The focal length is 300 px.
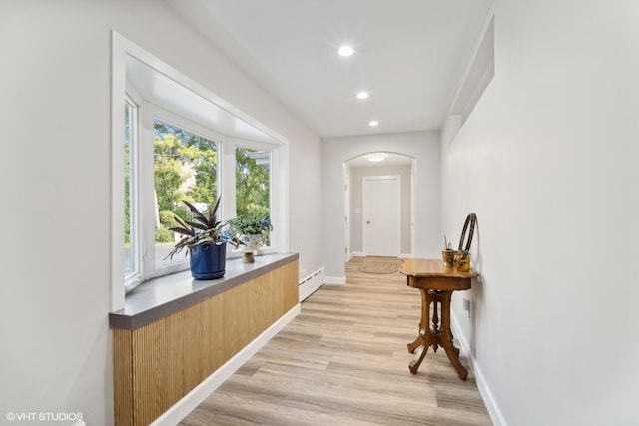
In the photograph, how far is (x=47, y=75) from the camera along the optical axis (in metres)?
1.18

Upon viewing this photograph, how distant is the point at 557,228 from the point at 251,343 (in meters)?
2.30

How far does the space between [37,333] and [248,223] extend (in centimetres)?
180

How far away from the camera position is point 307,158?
14.3 ft

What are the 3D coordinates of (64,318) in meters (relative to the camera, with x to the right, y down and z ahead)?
(-1.05, 0.43, 1.22)

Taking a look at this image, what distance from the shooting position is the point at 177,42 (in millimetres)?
1901

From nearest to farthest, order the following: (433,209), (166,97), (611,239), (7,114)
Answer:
(611,239) → (7,114) → (166,97) → (433,209)

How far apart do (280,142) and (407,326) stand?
248 cm

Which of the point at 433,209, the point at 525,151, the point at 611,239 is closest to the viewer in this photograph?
the point at 611,239

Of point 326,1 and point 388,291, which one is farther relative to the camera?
point 388,291

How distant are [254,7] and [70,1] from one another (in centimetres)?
94

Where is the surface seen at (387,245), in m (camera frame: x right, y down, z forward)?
(1.82, 0.88, 7.96)

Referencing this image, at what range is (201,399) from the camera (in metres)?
1.91

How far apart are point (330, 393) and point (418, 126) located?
3.66m

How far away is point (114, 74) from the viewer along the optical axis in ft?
4.66

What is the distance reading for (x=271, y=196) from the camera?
3.62 metres

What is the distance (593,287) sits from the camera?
2.73 feet

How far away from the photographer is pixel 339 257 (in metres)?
5.03

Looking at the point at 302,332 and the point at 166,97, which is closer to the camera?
the point at 166,97

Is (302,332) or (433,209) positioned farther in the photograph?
(433,209)

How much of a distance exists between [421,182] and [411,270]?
2694 mm

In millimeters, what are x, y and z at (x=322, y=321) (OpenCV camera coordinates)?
(39, 1214, 3334)

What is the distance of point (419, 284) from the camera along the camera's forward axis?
2.15 metres
